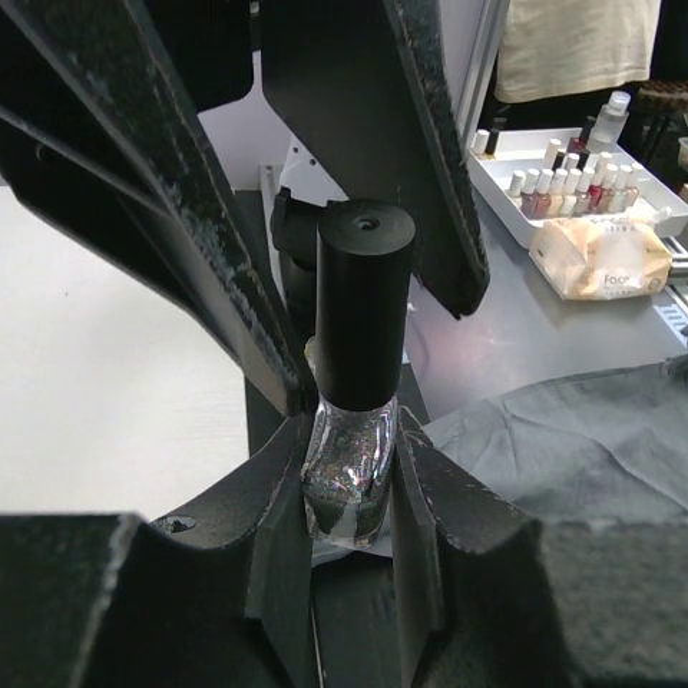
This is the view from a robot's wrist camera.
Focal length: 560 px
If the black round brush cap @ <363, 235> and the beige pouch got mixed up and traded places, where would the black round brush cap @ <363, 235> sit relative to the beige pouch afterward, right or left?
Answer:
Right.
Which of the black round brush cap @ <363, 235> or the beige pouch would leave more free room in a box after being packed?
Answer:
The black round brush cap.
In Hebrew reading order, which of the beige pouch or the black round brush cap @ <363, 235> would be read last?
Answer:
The black round brush cap.
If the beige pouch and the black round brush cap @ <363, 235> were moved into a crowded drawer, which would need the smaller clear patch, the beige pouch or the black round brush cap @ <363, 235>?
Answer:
The black round brush cap.
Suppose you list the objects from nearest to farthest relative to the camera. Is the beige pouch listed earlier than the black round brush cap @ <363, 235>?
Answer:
No.
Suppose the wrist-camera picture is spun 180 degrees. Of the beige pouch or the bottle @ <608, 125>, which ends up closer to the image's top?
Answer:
The beige pouch.
